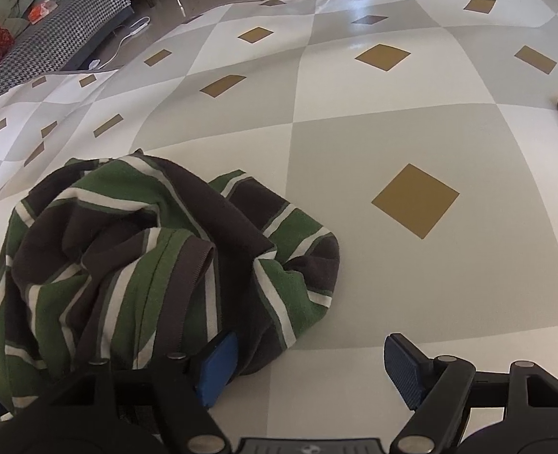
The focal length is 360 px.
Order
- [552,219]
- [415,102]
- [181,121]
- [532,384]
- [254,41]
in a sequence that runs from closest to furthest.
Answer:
1. [532,384]
2. [552,219]
3. [415,102]
4. [181,121]
5. [254,41]

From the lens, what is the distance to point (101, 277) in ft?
0.53

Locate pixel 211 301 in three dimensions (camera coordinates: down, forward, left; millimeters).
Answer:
(39, 187, 37)

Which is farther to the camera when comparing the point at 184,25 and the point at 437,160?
the point at 184,25

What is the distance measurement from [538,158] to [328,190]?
6.35 inches

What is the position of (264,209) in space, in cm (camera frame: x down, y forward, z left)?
(-1.1, 22.7, 0.9)

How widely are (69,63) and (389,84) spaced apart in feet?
5.21

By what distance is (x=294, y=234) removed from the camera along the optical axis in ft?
0.70

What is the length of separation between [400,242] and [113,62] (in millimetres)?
1667

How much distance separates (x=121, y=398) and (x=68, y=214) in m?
0.12

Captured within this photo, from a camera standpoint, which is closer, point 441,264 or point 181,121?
point 441,264

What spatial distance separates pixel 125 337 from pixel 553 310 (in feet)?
0.75

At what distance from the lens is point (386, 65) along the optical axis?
1.034 ft

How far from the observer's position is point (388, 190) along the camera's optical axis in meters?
0.23

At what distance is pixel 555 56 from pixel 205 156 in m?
0.40

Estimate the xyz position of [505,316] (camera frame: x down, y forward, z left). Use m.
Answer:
(0.047, 0.160, -0.121)

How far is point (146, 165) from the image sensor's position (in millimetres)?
182

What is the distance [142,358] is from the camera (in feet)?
0.53

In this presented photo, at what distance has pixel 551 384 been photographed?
0.204 ft

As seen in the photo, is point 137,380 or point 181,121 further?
point 181,121

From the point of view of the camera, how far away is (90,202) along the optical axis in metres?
0.17

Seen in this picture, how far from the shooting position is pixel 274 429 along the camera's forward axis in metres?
0.16

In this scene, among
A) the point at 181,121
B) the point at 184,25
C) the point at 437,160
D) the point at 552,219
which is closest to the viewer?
the point at 552,219
